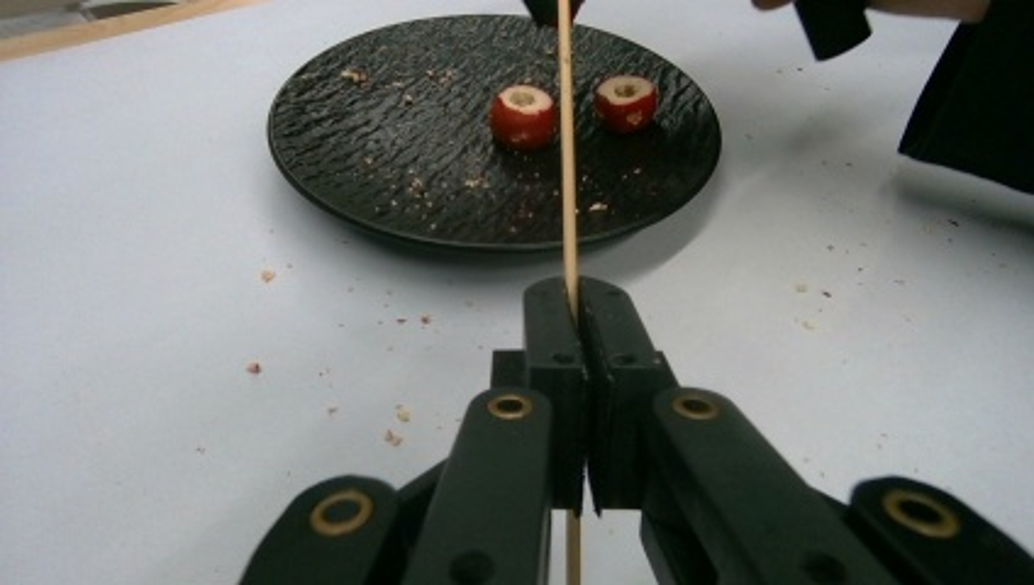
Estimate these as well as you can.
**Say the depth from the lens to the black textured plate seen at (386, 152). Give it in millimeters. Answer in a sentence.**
Seen from the camera, the black textured plate seen at (386, 152) lies at a depth of 241 mm.

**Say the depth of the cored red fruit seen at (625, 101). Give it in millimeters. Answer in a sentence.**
Seen from the camera, the cored red fruit seen at (625, 101) lies at a depth of 246 mm.

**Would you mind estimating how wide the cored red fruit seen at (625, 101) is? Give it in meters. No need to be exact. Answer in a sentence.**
The width across the cored red fruit seen at (625, 101) works out to 0.03 m.

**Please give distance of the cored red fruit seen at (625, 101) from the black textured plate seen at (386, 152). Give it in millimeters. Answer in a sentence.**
The direct distance between the cored red fruit seen at (625, 101) and the black textured plate seen at (386, 152) works out to 113 mm.

